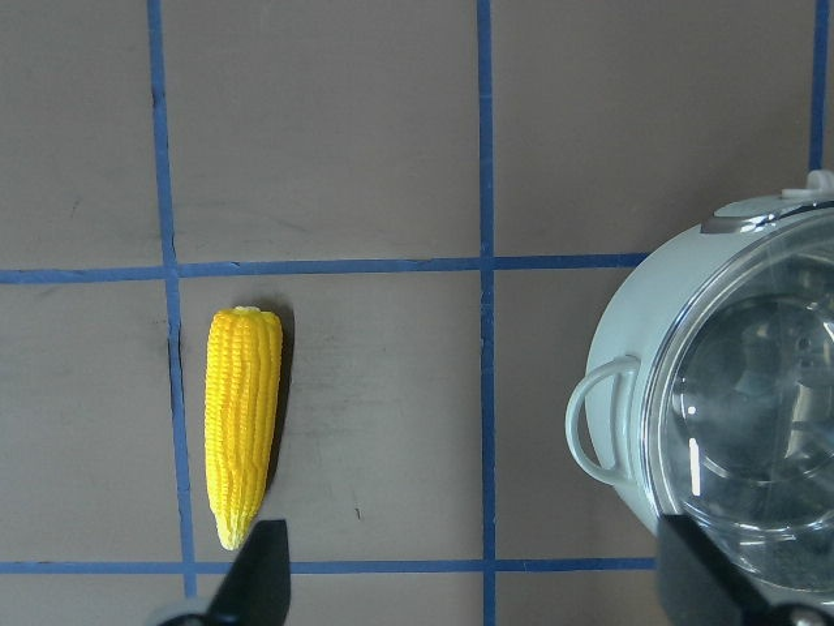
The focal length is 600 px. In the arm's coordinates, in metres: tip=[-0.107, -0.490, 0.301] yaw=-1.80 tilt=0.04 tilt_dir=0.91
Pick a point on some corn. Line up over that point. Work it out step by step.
Corn: at (244, 335)
Where the gripper would land: (450, 354)
Offset right in the image: about -0.144 m
Offset up in the image: about 0.021 m
Image right, in the arm's axes = (cos(yaw), sin(yaw)) = (cos(-1.80), sin(-1.80)) = (-0.227, -0.974)
Image up, in the arm's axes = (-sin(yaw), cos(yaw)) = (0.974, -0.227)
Move = offset right * image right + offset up * image up = -0.144 * (-0.227, -0.974) + 0.021 * (0.974, -0.227) = (0.053, 0.135) m
Target = tip + move = (-0.107, -0.490) + (0.053, 0.135) = (-0.054, -0.355) m
Length of the move = sqrt(0.053^2 + 0.135^2) = 0.145 m
Lined up already (within 0.02 m)? 0.145 >= 0.02, so no
